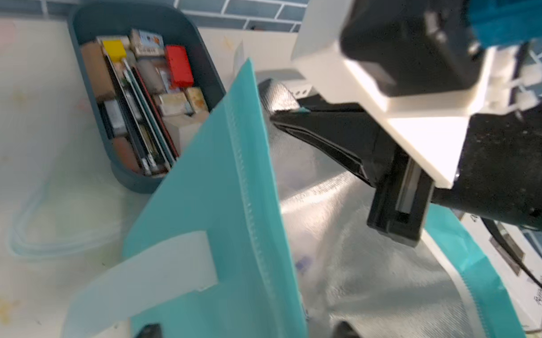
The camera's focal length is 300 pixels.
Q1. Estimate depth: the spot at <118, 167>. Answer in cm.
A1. ~29.4 centimeters

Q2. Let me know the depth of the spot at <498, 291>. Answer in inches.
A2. ~8.8 inches

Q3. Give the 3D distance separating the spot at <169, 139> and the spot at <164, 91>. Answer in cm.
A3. ~7.9 centimeters

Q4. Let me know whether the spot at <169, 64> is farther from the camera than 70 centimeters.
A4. No

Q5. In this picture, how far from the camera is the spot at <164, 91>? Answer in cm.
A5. ~40.6 centimeters

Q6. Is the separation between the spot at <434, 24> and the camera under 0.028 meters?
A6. No

